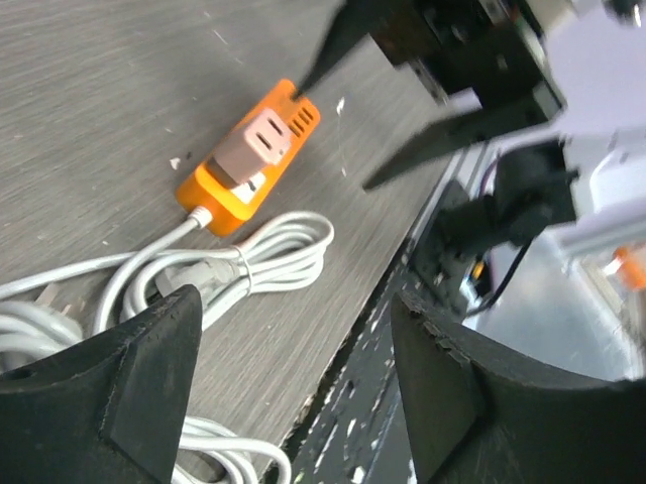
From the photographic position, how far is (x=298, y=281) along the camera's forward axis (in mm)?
340

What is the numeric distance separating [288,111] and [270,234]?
4.31 inches

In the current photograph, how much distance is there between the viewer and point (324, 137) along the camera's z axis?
1.455ft

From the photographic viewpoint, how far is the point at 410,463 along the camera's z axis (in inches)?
13.93

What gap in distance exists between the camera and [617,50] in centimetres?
61.9

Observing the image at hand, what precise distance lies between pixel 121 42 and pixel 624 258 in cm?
93.9

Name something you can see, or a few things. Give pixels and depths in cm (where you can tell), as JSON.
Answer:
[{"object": "cord", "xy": [207, 272]}, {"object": "strip", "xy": [230, 213], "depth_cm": 29.0}]

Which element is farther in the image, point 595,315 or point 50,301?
point 595,315

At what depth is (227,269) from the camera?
0.27m

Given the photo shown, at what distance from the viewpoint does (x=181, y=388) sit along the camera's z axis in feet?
0.40

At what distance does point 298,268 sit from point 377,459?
0.519 ft

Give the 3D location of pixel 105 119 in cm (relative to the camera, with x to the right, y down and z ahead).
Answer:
(-14.6, -8.2, 28.5)

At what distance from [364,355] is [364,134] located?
0.25 metres

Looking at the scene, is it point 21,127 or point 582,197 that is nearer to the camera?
point 21,127

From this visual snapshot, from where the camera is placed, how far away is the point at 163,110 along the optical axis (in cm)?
32.0

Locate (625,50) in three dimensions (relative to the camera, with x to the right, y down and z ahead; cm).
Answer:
(41.4, -26.2, 61.5)

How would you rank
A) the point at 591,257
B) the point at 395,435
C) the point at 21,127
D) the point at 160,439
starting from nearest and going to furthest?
the point at 160,439 → the point at 21,127 → the point at 395,435 → the point at 591,257

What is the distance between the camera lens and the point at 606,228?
74.9 centimetres
